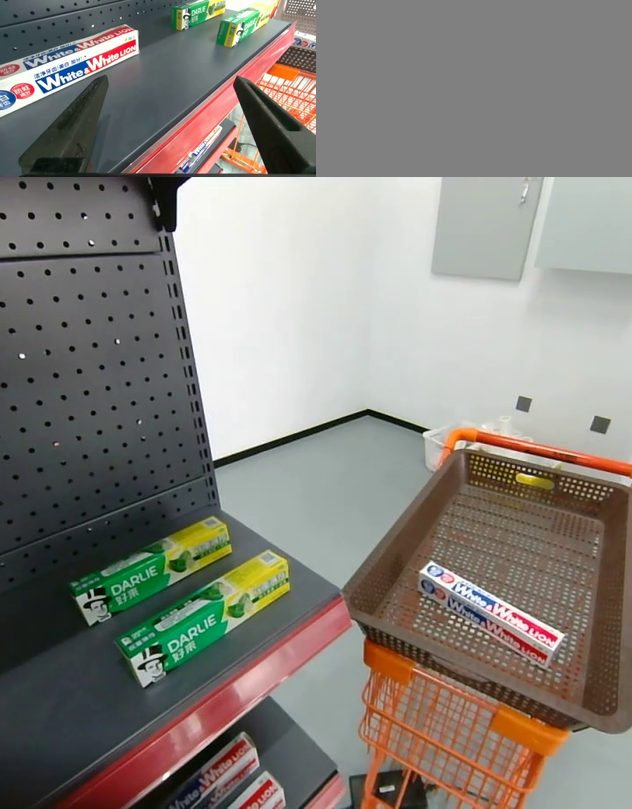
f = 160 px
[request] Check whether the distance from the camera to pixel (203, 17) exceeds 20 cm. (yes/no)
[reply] yes
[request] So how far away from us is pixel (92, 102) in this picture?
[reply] approximately 9.8 cm
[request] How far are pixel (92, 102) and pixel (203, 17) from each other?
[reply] approximately 39.1 cm
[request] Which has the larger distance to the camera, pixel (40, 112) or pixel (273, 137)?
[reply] pixel (40, 112)
